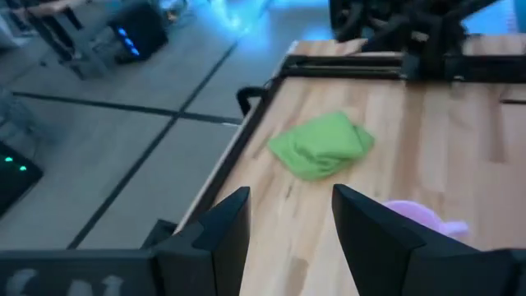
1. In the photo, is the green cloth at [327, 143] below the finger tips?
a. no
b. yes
a.
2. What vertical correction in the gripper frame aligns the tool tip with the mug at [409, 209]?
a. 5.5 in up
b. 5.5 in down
b.
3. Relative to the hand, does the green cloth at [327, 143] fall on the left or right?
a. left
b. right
b.
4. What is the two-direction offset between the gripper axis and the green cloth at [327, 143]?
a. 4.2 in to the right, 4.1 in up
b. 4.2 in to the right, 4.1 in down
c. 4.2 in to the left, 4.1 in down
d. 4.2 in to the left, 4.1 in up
b.
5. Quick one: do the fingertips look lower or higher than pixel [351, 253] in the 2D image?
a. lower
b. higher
b.
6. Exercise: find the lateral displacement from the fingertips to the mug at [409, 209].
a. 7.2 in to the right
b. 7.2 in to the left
a.
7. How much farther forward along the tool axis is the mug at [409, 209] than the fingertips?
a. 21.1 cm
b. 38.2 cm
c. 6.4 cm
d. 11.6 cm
a.
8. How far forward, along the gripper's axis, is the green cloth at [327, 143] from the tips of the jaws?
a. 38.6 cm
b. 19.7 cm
a.
